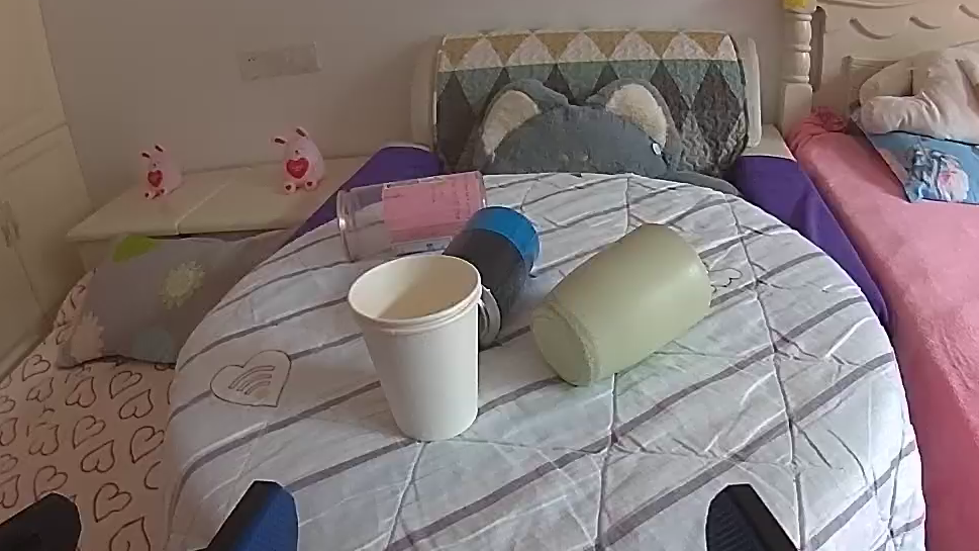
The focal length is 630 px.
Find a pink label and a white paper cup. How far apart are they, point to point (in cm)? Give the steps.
Pink label: pixel (417, 209), depth ~ 53.7 cm
White paper cup: pixel (417, 287), depth ~ 35.3 cm
Offset across the image ~ 8.5 cm
Depth offset = 53.7 - 35.3 = 18.4 cm
Total distance = sqrt(offset across the image**2 + depth offset**2) = sqrt(8.5**2 + 18.4**2) = 20.3 cm
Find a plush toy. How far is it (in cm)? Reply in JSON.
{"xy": [962, 95], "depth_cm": 94.1}
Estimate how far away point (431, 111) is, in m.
1.292
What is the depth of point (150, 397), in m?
1.116
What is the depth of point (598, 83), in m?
1.204
